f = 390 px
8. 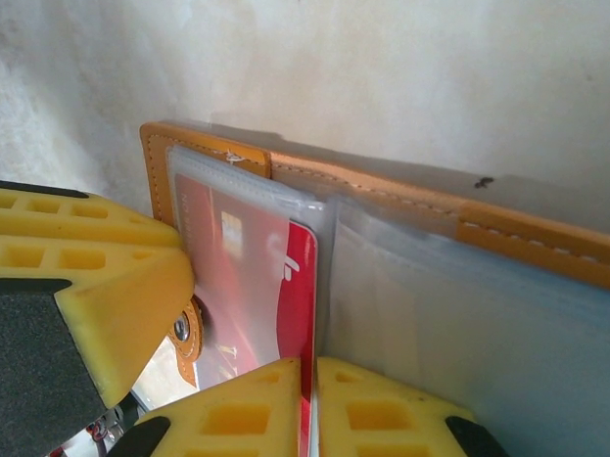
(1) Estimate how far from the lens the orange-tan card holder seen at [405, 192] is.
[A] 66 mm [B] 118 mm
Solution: A
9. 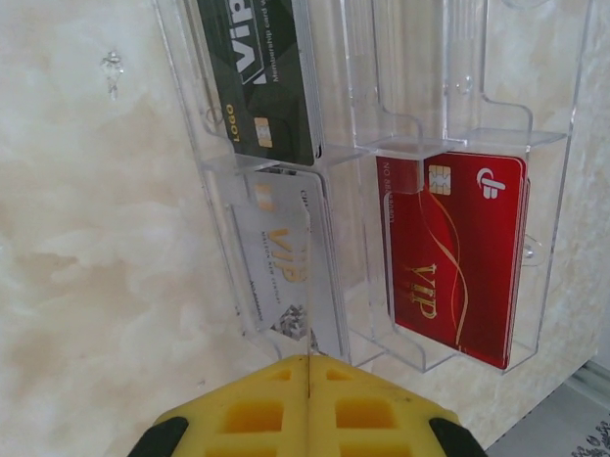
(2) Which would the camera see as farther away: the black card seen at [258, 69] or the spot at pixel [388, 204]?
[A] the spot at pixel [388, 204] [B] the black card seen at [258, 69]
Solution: A
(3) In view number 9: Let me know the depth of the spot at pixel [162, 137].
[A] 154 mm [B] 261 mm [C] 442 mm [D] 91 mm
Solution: A
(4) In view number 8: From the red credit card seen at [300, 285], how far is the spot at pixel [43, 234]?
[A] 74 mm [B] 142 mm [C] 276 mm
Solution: A
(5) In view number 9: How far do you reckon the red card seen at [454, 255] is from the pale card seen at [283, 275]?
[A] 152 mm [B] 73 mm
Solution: B
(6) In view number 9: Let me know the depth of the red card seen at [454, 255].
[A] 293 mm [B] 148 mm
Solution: B
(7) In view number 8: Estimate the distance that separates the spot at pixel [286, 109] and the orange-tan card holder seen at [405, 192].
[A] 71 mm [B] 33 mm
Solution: B
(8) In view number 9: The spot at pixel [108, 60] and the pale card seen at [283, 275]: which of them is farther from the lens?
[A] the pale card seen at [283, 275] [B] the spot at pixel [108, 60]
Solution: A
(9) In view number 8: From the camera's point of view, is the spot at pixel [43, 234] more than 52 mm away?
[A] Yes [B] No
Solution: A
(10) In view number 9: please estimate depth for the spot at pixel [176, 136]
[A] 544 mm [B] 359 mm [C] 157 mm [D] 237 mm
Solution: C
